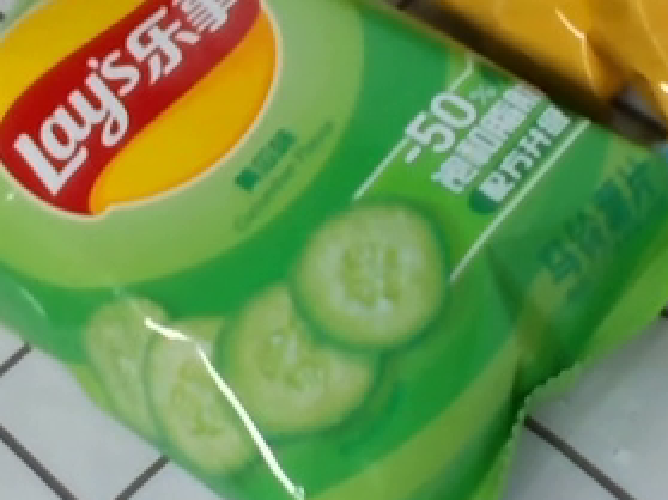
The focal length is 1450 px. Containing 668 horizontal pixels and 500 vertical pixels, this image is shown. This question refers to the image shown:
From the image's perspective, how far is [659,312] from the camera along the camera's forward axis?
30.2 centimetres

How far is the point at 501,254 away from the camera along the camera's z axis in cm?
28.8

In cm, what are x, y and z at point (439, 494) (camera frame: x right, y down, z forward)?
(2.0, 4.7, 27.8)

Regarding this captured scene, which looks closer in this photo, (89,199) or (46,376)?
(89,199)

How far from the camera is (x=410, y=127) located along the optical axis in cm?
30.1

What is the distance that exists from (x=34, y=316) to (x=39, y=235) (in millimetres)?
17

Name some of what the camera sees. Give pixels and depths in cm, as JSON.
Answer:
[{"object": "glossy chip bag", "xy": [286, 276], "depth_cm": 28.8}]

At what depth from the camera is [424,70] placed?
12.17 inches

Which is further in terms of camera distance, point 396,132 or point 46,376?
point 46,376

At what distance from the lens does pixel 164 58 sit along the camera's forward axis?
0.32m

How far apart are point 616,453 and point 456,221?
6.4 cm

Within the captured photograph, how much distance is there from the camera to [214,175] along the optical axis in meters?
0.30

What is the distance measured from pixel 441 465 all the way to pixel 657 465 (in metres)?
0.06

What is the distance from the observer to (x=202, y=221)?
0.975ft

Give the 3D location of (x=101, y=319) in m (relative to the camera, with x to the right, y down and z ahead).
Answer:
(-0.047, 0.014, 0.300)

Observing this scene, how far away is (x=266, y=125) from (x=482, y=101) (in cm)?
4.5

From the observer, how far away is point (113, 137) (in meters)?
0.31
